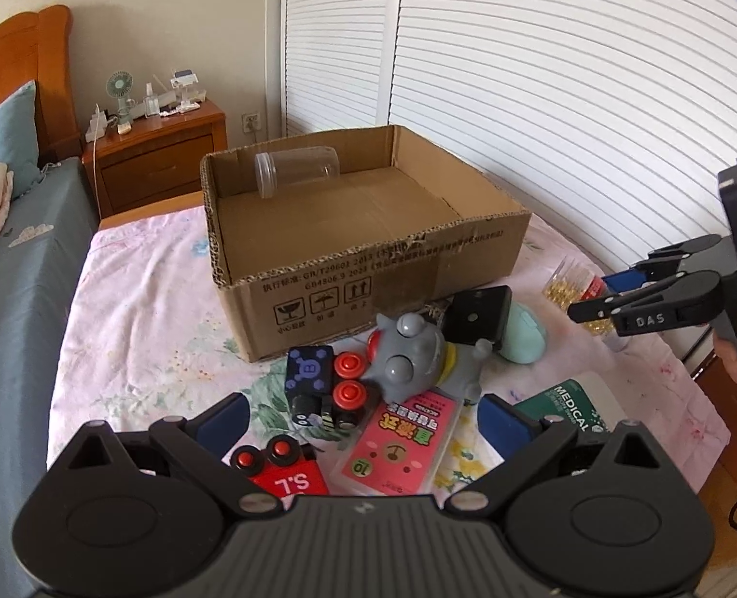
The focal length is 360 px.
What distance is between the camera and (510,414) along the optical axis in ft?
0.36

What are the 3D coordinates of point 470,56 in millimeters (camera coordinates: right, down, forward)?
(186, -442, 527)

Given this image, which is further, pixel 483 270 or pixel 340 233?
pixel 340 233

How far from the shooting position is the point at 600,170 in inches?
16.81

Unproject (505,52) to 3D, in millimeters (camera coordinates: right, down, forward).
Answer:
(229, -414, 466)

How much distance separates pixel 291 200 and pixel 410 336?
0.804ft

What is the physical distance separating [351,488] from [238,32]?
1.53m

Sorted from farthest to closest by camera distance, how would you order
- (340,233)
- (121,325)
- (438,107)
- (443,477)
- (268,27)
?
(268,27) > (438,107) > (340,233) > (121,325) > (443,477)

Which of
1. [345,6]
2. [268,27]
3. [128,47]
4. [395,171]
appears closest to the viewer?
[395,171]

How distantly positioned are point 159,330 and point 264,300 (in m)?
0.12

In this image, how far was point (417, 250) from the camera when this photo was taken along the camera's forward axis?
24.3 centimetres

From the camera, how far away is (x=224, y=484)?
6.3 centimetres

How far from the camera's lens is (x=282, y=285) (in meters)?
0.21

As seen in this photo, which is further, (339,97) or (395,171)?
(339,97)

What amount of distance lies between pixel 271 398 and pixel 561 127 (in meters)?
0.54

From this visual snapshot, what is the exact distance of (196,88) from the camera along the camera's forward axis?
1028 millimetres

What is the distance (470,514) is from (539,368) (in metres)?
0.23

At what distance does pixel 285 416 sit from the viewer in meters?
0.22

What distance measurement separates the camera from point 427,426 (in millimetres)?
209

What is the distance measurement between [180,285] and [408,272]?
0.673 feet

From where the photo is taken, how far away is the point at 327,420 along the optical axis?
20.0 cm

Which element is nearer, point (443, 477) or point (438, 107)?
point (443, 477)

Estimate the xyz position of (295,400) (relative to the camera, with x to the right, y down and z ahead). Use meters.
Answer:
(-0.044, 0.060, 0.207)
